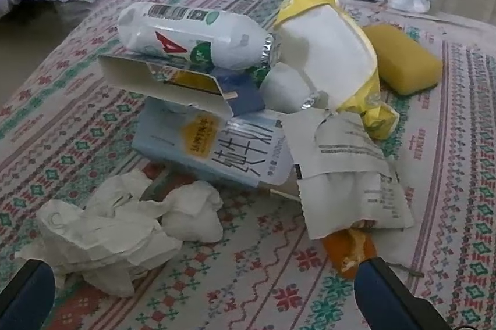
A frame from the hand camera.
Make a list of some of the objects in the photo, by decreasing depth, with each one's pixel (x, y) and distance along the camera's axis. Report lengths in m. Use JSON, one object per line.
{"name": "yellow sponge", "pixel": [404, 65], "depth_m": 0.283}
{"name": "blue cardboard box", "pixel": [251, 150], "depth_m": 0.216}
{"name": "white plastic bottle", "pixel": [227, 40], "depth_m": 0.210}
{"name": "blue cardboard box", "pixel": [225, 93], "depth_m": 0.183}
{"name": "crumpled white tissue", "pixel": [118, 237], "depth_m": 0.176}

